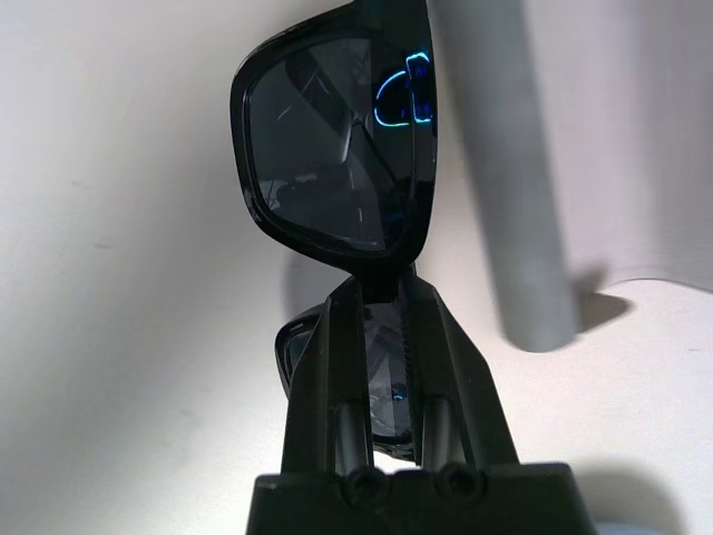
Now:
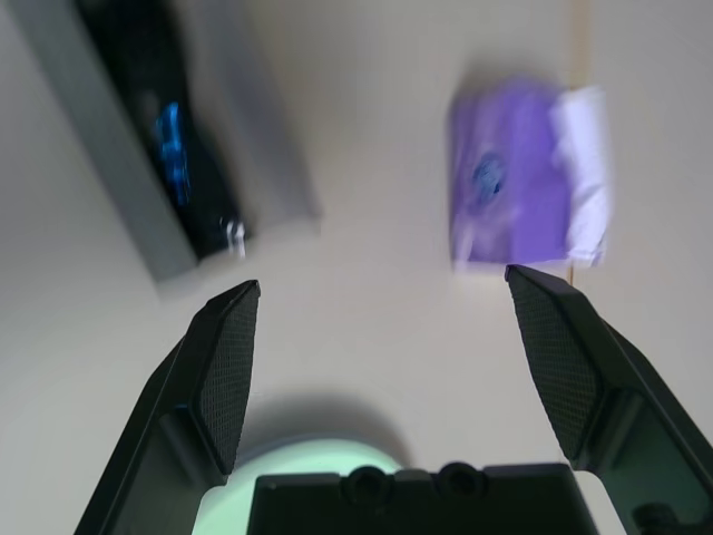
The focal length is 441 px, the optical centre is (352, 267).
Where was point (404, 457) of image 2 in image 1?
out of view
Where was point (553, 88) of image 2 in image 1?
out of view
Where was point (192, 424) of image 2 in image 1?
on the gripper
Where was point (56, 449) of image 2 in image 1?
hidden
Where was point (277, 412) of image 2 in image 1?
hidden
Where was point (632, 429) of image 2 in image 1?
on the gripper
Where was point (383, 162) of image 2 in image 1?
out of view
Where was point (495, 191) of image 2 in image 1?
out of view
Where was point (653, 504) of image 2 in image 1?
on the gripper
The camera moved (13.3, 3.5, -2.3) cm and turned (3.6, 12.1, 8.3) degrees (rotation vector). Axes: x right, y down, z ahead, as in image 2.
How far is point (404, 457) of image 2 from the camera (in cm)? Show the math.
In image 1: out of view, so can't triangulate
Estimated depth ≈ 32.7 cm
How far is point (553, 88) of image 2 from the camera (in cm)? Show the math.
In image 1: out of view, so can't triangulate
Estimated depth ≈ 38.6 cm
